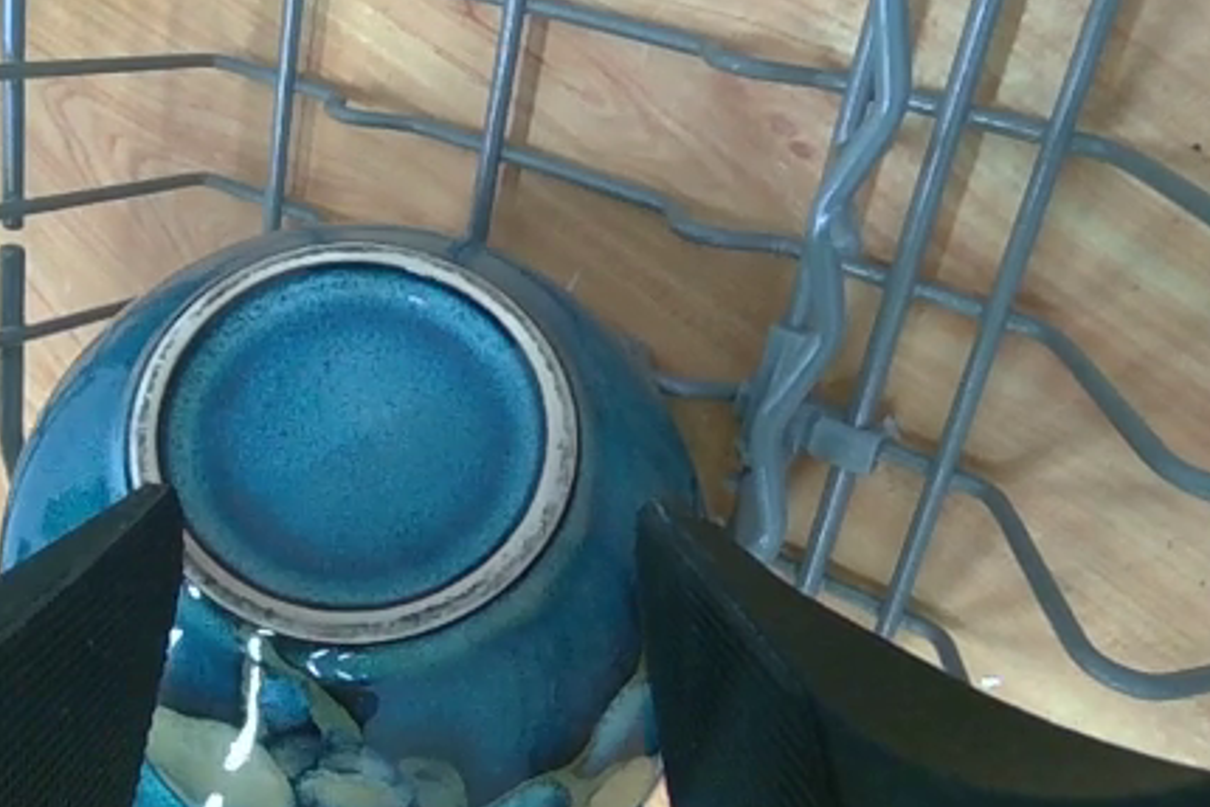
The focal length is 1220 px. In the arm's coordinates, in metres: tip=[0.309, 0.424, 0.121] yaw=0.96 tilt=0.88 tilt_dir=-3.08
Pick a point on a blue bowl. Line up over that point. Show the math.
Blue bowl: pixel (400, 431)
Spot straight below the gripper: (501, 470)
Gap right in the image ≈ -0.014 m
Gap up in the image ≈ 0.004 m
Image right, in the arm's axes = (cos(yaw), sin(yaw)) = (cos(0.96), sin(0.96)) = (0.574, 0.819)
Image up, in the arm's axes = (-sin(yaw), cos(yaw)) = (-0.819, 0.574)
Move = gap right * image right + gap up * image up = -0.014 * (0.574, 0.819) + 0.004 * (-0.819, 0.574) = (-0.011, -0.009) m
New position = tip + move = (0.309, 0.424) + (-0.011, -0.009) = (0.298, 0.415) m
Distance to move = sqrt((-0.011)^2 + (-0.009)^2) = 0.014 m
Lined up to begin with (within 0.02 m)? 0.014 < 0.02, so yes
